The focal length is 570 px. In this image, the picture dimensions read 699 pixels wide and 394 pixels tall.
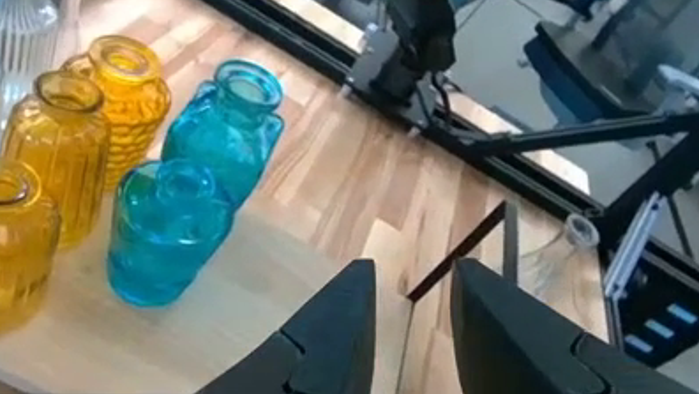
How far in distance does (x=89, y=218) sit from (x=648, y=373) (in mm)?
375

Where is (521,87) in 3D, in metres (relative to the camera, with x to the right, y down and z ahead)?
(0.876, -0.556, 2.865)

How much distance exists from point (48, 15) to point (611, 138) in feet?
2.13

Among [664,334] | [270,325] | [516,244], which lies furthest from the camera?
[664,334]

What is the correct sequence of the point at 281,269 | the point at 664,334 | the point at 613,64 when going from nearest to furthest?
the point at 281,269, the point at 664,334, the point at 613,64

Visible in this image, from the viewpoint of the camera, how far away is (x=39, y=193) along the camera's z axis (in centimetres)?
29.3

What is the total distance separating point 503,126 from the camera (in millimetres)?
906

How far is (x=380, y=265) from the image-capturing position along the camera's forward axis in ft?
1.89

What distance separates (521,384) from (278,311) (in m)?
0.37

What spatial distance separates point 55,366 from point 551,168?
75.6cm

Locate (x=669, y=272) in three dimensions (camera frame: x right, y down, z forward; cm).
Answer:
(47.1, 11.2, 82.1)

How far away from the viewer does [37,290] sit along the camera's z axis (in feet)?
1.08

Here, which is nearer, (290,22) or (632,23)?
(290,22)

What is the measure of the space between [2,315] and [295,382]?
31.8 centimetres

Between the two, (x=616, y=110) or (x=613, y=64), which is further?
(x=613, y=64)

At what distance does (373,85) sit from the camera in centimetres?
76.6

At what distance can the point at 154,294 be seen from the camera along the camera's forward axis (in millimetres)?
370

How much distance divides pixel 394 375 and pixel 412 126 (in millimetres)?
408

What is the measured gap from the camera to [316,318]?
78 millimetres

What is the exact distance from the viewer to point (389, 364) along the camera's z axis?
0.44 m

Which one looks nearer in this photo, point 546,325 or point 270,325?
point 546,325

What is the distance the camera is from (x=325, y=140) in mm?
675

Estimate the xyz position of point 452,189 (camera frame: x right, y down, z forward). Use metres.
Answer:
(0.133, -0.009, 0.730)
